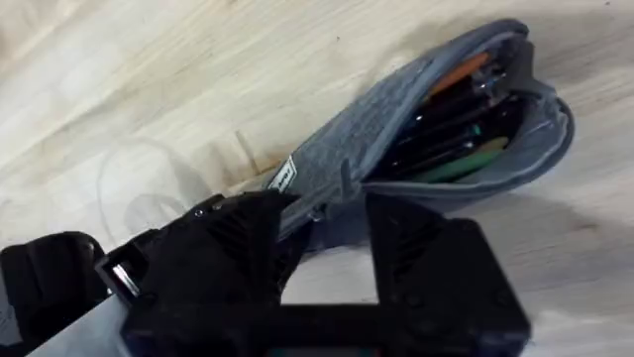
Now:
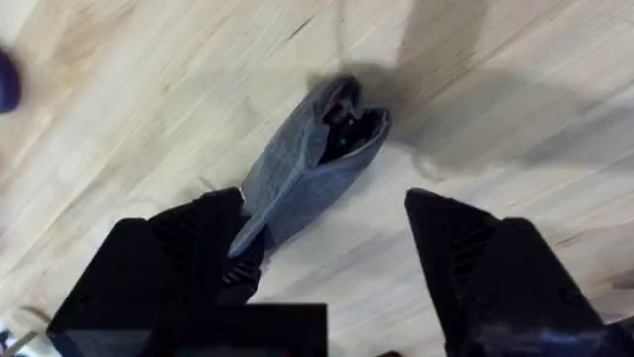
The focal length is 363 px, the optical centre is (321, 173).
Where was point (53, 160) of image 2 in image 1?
[62, 64]
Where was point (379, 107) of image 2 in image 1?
[536, 90]
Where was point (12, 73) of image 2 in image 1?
out of view
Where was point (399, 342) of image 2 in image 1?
out of view
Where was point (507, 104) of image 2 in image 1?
out of view
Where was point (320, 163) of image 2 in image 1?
moved
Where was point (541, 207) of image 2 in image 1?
out of view
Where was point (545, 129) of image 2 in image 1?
out of view
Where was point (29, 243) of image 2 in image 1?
[1, 161]
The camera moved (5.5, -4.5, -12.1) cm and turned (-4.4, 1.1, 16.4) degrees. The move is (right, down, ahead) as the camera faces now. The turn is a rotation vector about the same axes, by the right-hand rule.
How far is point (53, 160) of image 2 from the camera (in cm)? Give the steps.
In image 1: (62, 64)
Lens distortion: small
Corrected for the turn = (62, 64) rotated by (4.4, -1.1, -16.4) degrees = (21, 114)
Shift in y = 114 − 160 = -46 px
Pixels from centre = 114 − 173 = -59 px
Depth = (focal length × move down − pixels from centre × move ahead) ÷ shift = (363 × (-4.5) − (-59) × (-12.1)) ÷ (-46) = (-1633.5 − 713.9) ÷ (-46) = -2347.4 ÷ (-46) = 51.0 cm
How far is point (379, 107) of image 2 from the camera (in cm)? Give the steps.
In image 1: (536, 90)
Lens distortion: small
Corrected for the turn = (536, 90) rotated by (4.4, -1.1, -16.4) degrees = (496, 4)
Shift in x = 496 − 379 = 117 px
Pixels from centre = 496 − 321 = 175 px
Depth = (focal length × move right − pixels from centre × move ahead) ÷ shift = (363 × 5.5 − 175 × (-12.1)) ÷ 117 = (1996.5 − (-2117.5)) ÷ 117 = 4114 ÷ 117 = 35.2 cm
